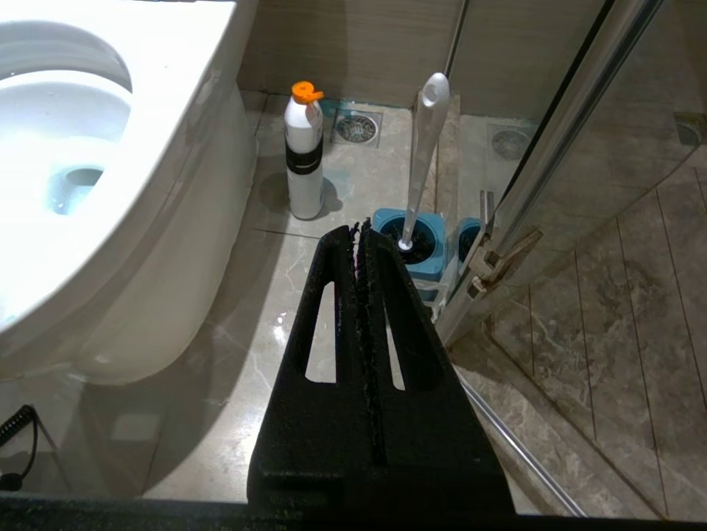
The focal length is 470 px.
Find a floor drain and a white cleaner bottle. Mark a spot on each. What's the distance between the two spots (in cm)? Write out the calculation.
Floor drain: pixel (355, 126), depth ≈ 100.5 cm
White cleaner bottle: pixel (303, 111), depth ≈ 68.0 cm
Difference in the image plane ≈ 13.2 cm
Depth difference = 100.5 - 68.0 = 32.5 cm
Total distance = √(difference in the image plane² + depth difference²) = √(13.2² + 32.5²) = 35.1 cm
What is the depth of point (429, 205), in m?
0.84
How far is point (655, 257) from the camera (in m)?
0.82
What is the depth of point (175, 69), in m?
0.48
